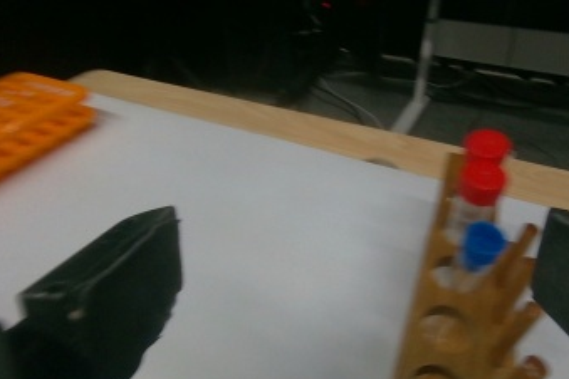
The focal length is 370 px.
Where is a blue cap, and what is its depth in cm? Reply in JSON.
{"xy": [485, 242], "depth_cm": 14.7}
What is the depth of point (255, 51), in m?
1.526
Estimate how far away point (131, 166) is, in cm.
39.2
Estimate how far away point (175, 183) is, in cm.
37.0
